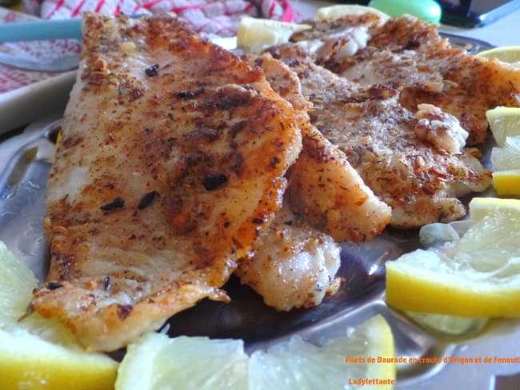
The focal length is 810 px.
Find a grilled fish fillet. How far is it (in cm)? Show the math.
Position in the image: (158, 177)
Endpoints: (101, 349), (202, 40)
Apparent span = sqrt((202 - 101)^2 + (349 - 40)^2) = 325 px
Real span ≈ 11.5 cm
Distance from the camera = focal length * real span / apparent span = 810 * 11.5 / 325 = 28.7 cm
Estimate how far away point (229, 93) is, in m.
0.303
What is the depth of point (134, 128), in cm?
31.2
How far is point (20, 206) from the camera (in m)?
0.322
